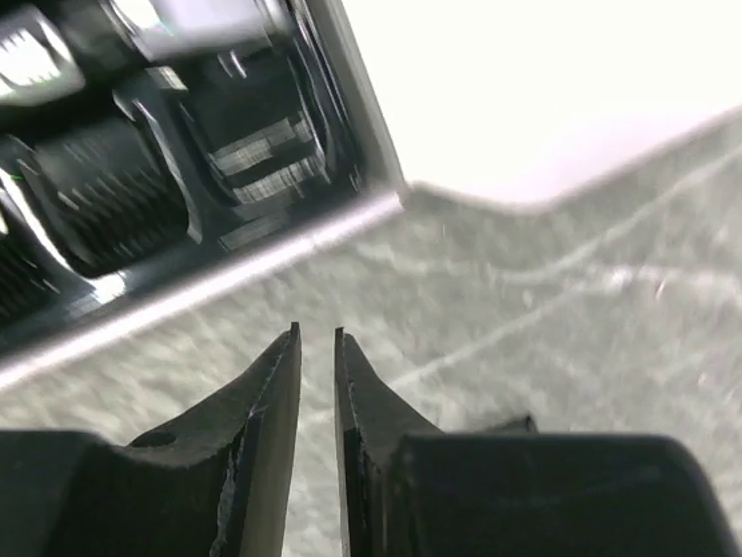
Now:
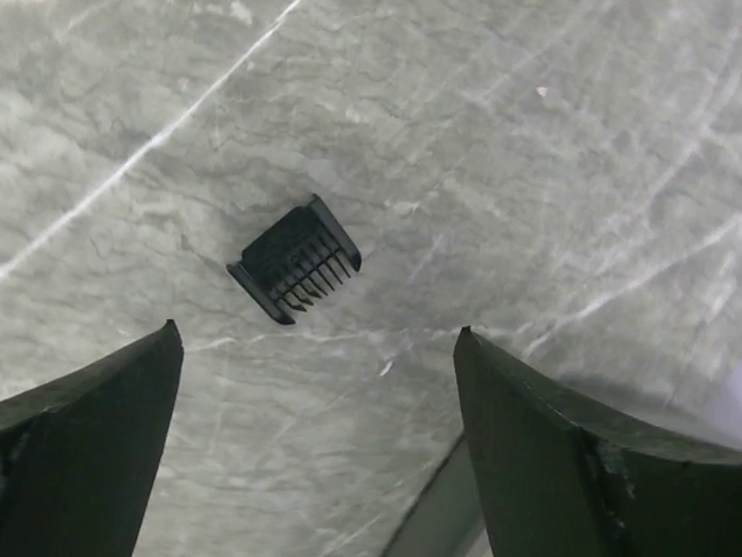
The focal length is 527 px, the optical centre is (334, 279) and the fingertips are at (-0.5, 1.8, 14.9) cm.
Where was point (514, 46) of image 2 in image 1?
[691, 348]
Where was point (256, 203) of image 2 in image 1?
[490, 411]
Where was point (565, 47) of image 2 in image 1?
[727, 354]
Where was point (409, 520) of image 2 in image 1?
out of view
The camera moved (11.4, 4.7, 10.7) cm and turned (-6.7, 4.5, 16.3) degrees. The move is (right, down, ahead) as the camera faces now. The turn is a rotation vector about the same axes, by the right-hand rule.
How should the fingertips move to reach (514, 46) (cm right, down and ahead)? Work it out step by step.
Same point in image 1: (691, 348)
Lens distortion: small
Without the rotation = (691, 348) rotated by (6.7, -4.5, -16.3) degrees = (631, 193)
Disparity in y = 193 − 46 = 147 px
Pixels from centre = 193 − 279 = -86 px
Depth = (focal length × move down − pixels from centre × move ahead) / disparity = (527 × 4.7 − (-86) × 10.7) / 147 = (2476.9 − (-920.2)) / 147 = 3397.1 / 147 = 23.1 cm
Right of the camera = (x − centre x) × depth / focal length = (514 − 334) × 23.1 / 527 = 7.9 cm
Down from the camera = (y − centre y) × depth / focal length = (46 − 279) × 23.1 / 527 = -10.2 cm
Offset = (right, down, depth) − fingertips = (7.9, -10.2, 23.1) − (-0.5, 1.8, 14.9) = (8.4, -12.0, 8.2) cm
Between the fingers? no
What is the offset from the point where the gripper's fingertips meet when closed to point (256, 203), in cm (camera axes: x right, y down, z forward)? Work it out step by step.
Same point in image 1: (490, 411)
Lens distortion: small
Without the rotation = (490, 411) rotated by (6.7, -4.5, -16.3) degrees = (465, 305)
Disparity in x = 465 − 256 = 209 px
Pixels from centre = 465 − 334 = 131 px
Depth = (focal length × move right − pixels from centre × move ahead) / disparity = (527 × 11.4 − 131 × 10.7) / 209 = (6007.8 − 1401.7) / 209 = 4606.1 / 209 = 22.0 cm
Right of the camera = (x − centre x) × depth / focal length = (256 − 334) × 22.0 / 527 = -3.3 cm
Down from the camera = (y − centre y) × depth / focal length = (203 − 279) × 22.0 / 527 = -3.2 cm
Offset = (right, down, depth) − fingertips = (-3.3, -3.2, 22.0) − (-0.5, 1.8, 14.9) = (-2.8, -5.0, 7.1) cm
Between the fingers? no
